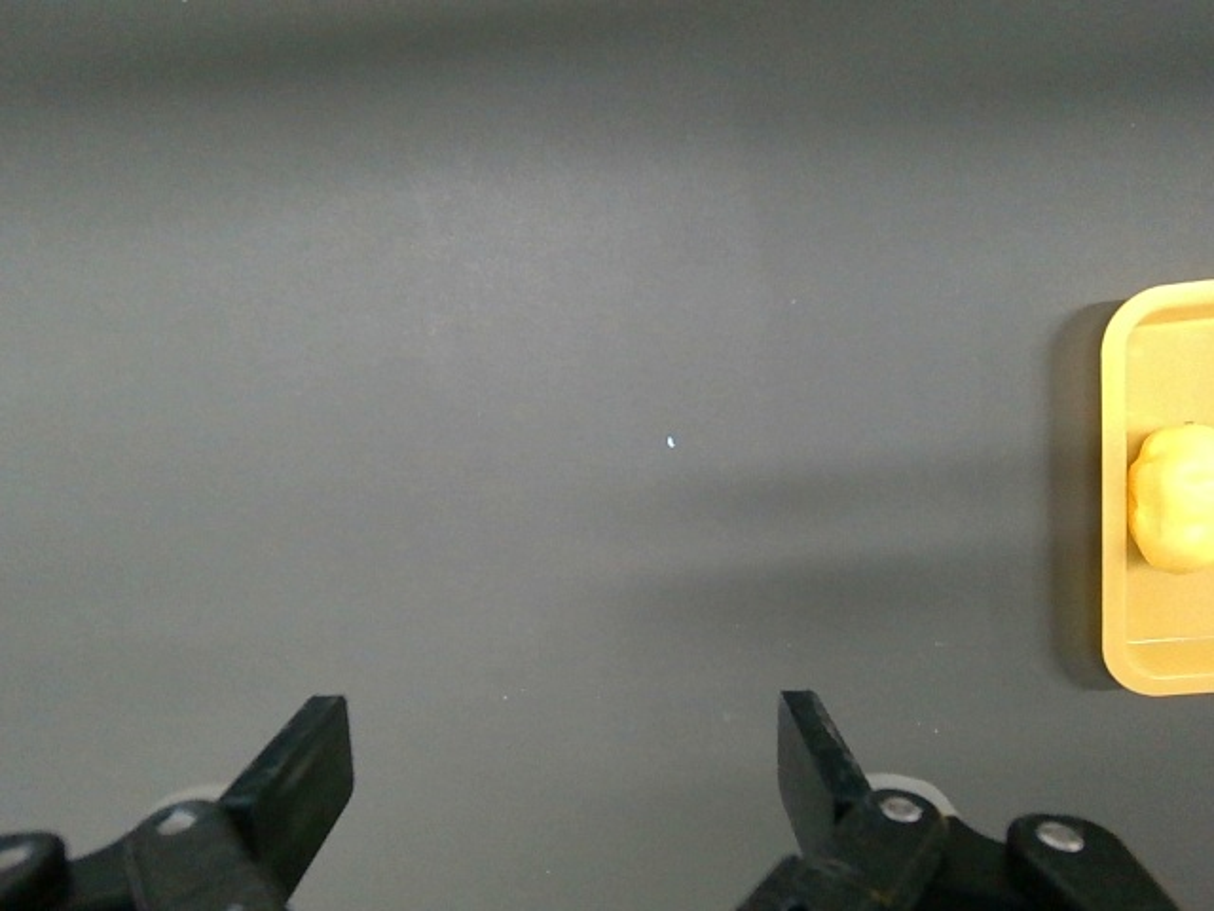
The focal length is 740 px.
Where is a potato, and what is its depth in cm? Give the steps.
Position in the image: (1177, 498)
Endpoints: (1170, 427), (1170, 572)
Size in pixels = 572 - 427 = 145 px
Physical size: about 8.9 cm
Depth = focal length * physical size / size in pixels = 740 * 8.9 / 145 = 45.4 cm
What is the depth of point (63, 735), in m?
0.552
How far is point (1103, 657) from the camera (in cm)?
47.9
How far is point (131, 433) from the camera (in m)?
0.511
